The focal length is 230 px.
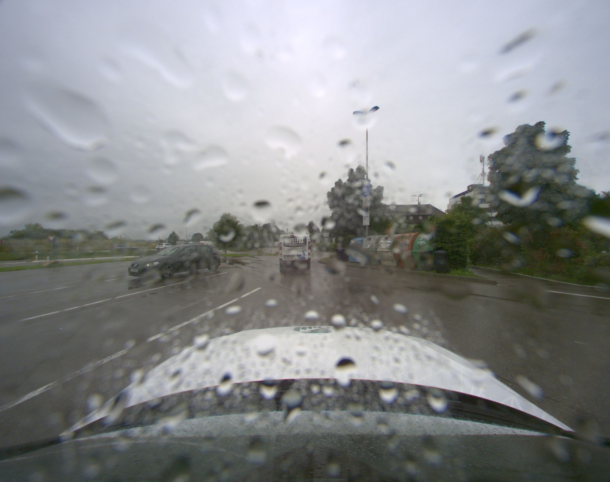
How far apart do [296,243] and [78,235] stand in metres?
64.3

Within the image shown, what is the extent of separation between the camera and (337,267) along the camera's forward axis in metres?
12.7

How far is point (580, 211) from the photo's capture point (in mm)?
35173

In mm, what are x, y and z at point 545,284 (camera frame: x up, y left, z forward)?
(-1400, -7429, 7170)

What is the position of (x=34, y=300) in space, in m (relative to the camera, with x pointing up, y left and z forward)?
(-1.68, 7.70, 6.40)

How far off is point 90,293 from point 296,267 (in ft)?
27.8

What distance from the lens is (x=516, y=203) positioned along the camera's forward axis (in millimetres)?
10703

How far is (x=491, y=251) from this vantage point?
1446cm

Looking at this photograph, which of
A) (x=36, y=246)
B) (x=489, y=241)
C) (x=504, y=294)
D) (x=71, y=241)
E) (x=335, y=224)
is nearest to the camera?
(x=504, y=294)

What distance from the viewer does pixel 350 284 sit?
795cm

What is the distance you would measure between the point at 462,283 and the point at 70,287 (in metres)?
13.8

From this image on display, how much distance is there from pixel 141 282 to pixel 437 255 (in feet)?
39.3

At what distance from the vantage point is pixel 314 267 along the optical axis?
1359cm

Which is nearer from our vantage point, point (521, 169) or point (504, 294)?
point (504, 294)

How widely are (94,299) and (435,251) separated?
1149 centimetres

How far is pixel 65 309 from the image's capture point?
5.47 metres

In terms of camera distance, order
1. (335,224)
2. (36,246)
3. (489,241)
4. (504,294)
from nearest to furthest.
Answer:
(504,294)
(489,241)
(335,224)
(36,246)

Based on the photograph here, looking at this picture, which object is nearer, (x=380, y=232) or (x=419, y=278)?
(x=419, y=278)

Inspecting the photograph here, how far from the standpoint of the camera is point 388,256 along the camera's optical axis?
1235 cm

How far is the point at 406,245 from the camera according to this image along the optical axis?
11.3 m

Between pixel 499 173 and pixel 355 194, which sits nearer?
pixel 499 173

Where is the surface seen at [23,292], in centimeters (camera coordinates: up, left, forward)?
(-171, 935, 746)

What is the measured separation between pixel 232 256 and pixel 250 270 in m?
14.3
